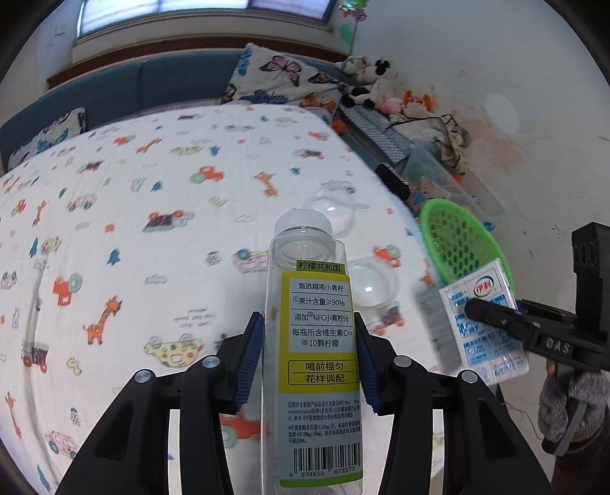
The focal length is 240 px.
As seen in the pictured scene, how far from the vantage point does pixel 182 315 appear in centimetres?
17.6

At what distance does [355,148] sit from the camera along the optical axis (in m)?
1.094

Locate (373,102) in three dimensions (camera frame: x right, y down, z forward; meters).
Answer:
(0.366, -0.830, 1.003)

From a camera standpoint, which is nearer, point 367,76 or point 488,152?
point 488,152

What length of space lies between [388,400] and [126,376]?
0.622 ft

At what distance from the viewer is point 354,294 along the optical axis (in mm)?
234

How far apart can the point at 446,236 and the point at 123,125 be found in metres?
0.737

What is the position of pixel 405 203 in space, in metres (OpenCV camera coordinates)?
(0.426, -0.235, 0.903)

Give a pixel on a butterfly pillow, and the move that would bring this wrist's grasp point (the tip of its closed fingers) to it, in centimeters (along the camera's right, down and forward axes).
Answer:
(279,80), offset (-11.8, -87.9, 74.0)

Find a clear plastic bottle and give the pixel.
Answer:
[314, 342]

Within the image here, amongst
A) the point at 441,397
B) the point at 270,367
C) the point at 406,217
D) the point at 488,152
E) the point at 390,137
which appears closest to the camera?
the point at 441,397

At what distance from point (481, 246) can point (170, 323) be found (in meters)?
0.574

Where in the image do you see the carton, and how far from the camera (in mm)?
(482, 350), 150 mm

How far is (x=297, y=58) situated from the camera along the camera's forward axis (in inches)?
37.64

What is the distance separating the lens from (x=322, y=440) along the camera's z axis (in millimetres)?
73

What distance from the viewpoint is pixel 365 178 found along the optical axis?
0.365 meters

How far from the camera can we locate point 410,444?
0.042 meters

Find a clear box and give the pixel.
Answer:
[439, 179]

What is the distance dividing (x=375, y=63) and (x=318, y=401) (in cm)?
145.9

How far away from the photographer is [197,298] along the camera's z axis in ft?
0.617

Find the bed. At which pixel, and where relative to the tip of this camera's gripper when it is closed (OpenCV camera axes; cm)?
(153, 190), offset (-18.7, -12.0, 10.8)

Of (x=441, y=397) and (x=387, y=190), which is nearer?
(x=441, y=397)
